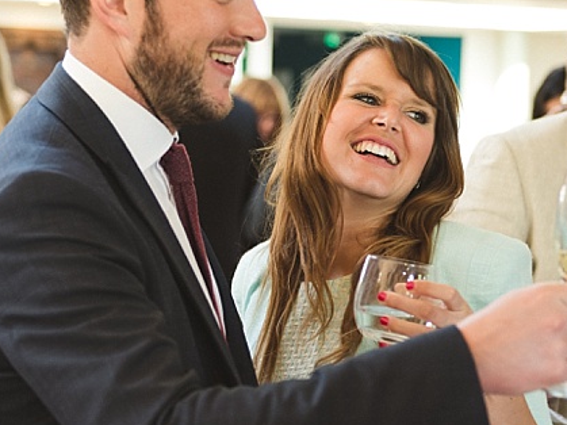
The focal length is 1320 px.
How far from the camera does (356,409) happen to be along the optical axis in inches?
50.2

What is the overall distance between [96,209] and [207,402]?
0.25 metres

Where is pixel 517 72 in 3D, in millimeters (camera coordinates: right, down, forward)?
(2255, -1349, 12621)

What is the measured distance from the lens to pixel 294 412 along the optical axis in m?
1.27

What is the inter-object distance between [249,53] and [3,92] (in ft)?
23.6

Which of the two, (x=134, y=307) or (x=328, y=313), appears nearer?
(x=134, y=307)

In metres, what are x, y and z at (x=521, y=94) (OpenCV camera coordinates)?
(2.29, -1.14, 12.62)

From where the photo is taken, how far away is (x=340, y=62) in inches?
92.3

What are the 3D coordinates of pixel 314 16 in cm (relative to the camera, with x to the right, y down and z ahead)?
(26, -166, 1114)

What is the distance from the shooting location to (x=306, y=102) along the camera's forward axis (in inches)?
92.5

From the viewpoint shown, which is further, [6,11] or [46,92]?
[6,11]

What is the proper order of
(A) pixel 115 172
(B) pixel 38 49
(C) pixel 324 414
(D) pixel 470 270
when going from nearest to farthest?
(C) pixel 324 414, (A) pixel 115 172, (D) pixel 470 270, (B) pixel 38 49

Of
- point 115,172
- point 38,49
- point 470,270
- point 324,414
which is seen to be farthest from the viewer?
point 38,49

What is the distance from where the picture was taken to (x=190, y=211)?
1767mm

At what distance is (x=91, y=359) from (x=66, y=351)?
0.10 feet

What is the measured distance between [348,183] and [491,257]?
0.96ft

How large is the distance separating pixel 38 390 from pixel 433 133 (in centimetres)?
114

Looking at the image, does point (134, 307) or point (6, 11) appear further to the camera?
point (6, 11)

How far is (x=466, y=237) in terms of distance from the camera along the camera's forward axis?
216 cm

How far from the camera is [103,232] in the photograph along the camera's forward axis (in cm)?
139

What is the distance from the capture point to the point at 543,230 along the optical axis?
2577mm

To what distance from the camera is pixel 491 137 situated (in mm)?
2662

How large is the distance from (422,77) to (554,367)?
110cm
